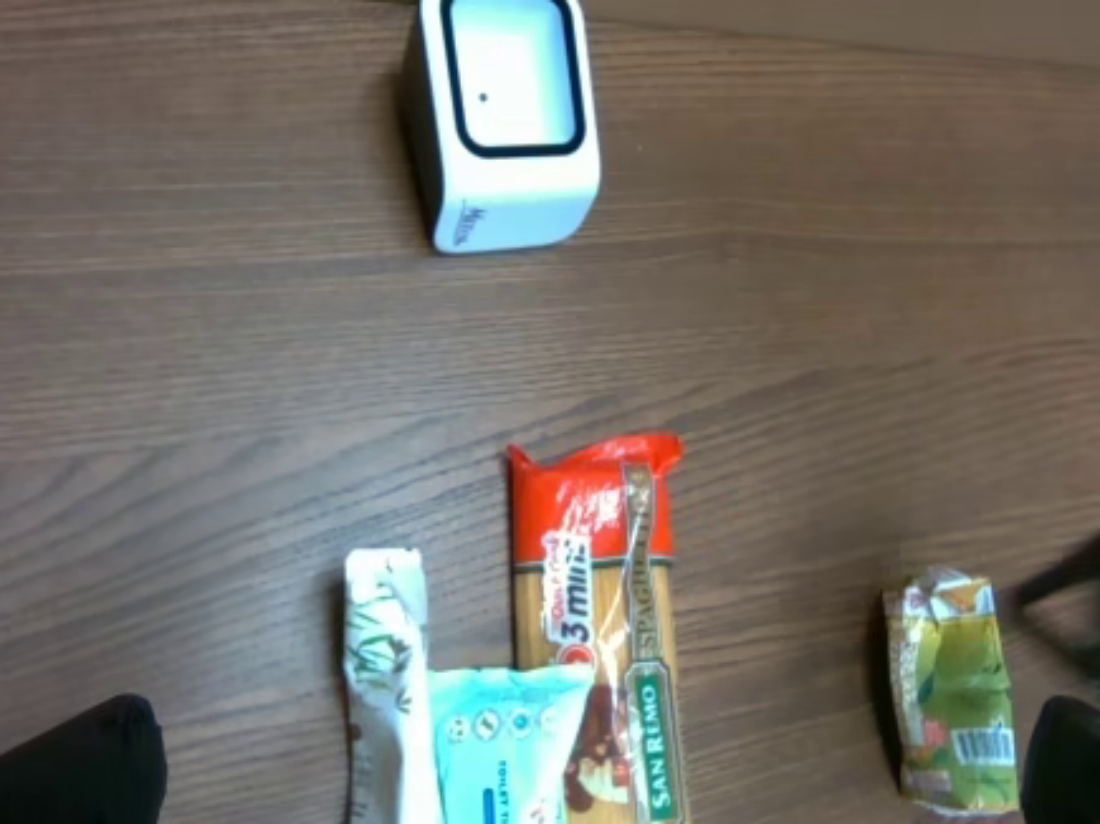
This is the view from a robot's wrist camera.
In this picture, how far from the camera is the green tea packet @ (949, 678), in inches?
Approx. 17.7 in.
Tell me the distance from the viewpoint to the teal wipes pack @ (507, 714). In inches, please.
Approx. 14.8 in.
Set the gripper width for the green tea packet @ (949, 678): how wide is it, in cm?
Approx. 6.0 cm.
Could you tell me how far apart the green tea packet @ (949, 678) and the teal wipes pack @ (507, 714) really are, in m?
Approx. 0.247 m.
